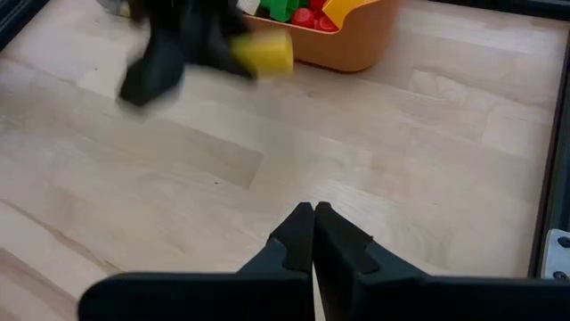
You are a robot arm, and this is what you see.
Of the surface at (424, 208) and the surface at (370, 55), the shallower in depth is the surface at (424, 208).
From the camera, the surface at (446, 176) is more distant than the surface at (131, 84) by 126 millimeters.
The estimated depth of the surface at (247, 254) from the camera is 310 millimeters.
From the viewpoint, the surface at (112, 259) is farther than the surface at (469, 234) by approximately 48 millimeters.
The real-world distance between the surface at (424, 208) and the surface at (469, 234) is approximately 47 millimeters.
